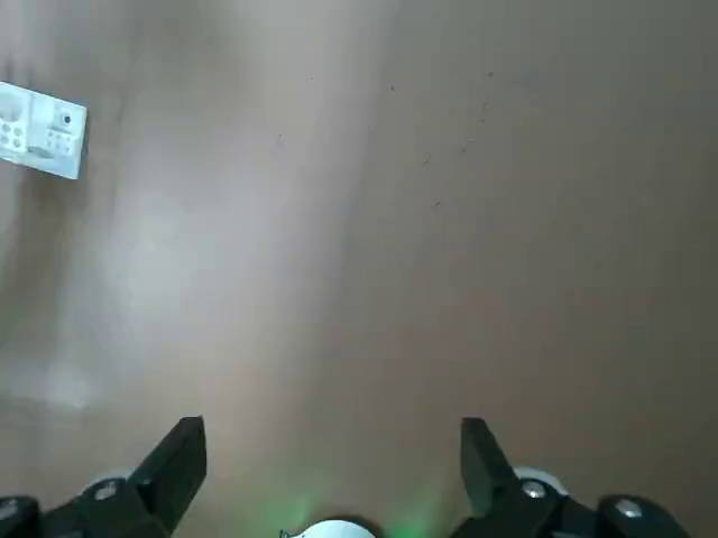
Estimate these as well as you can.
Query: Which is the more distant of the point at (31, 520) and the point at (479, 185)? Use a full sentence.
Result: Of the two, the point at (31, 520) and the point at (479, 185), the farther is the point at (479, 185).
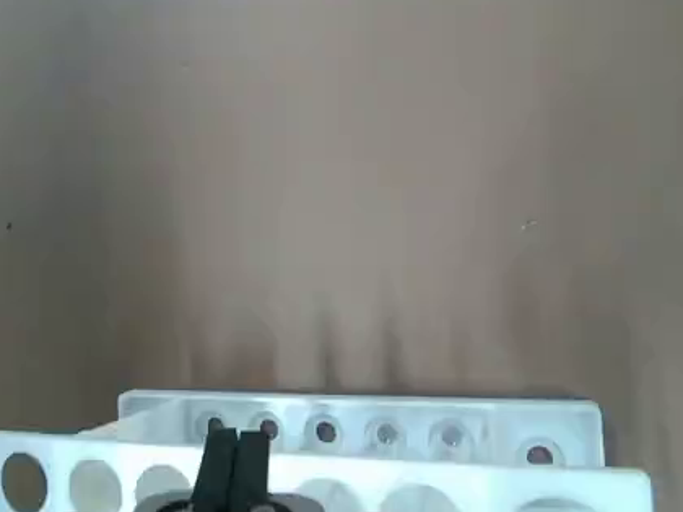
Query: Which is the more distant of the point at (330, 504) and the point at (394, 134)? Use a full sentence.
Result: Of the two, the point at (330, 504) and the point at (394, 134), the farther is the point at (394, 134).
